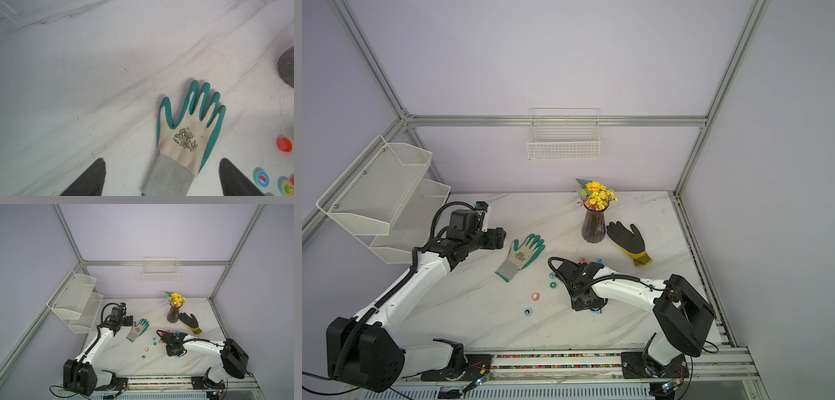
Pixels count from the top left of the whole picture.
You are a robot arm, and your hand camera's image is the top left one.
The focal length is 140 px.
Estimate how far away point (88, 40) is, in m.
0.32
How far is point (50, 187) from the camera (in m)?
0.23
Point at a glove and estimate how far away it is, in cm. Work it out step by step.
Location: (183, 137)
Edges: (157, 138), (210, 153)
Span in pixels = sqrt((210 - 157)^2 + (153 - 138)^2) = 55 px
Real span ≈ 10.2 cm
Depth = focal length * real span / span in pixels = 140 * 10.2 / 55 = 26.0 cm
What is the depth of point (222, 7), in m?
0.39
